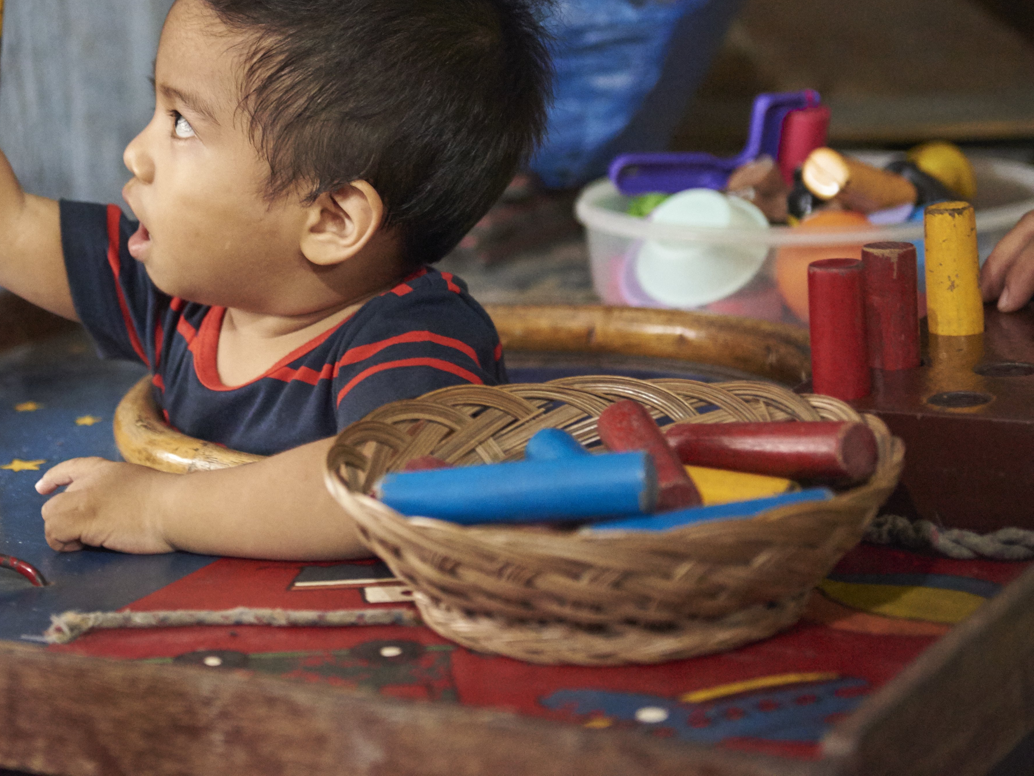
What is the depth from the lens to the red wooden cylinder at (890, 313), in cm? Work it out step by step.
Edge pixels: (888, 241), (893, 370)
Physical size across the view ≈ 5.2 cm
Size in the image = sqrt((893 - 888)^2 + (370 - 241)^2) = 129 px
Focal length ≈ 3970 px
Depth = focal length * physical size / size in the image = 3970 * 5.2 / 129 = 160.0 cm
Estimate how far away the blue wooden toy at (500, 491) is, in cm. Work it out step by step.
Edge pixels: (379, 500), (655, 475)
Physical size across the view ≈ 10.0 cm
Size in the image = sqrt((655 - 379)^2 + (500 - 475)^2) = 277 px
Depth = focal length * physical size / size in the image = 3970 * 10.0 / 277 = 143.3 cm
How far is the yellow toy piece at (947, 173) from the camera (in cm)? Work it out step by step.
Edge pixels: (912, 148), (976, 194)
Physical size across the view ≈ 4.1 cm
Size in the image = sqrt((976 - 912)^2 + (194 - 148)^2) = 79 px
Depth = focal length * physical size / size in the image = 3970 * 4.1 / 79 = 206.0 cm
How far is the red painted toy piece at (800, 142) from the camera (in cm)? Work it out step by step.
Edge pixels: (802, 107), (792, 177)
Physical size across the view ≈ 3.7 cm
Size in the image = sqrt((802 - 792)^2 + (177 - 107)^2) = 71 px
Depth = focal length * physical size / size in the image = 3970 * 3.7 / 71 = 206.9 cm
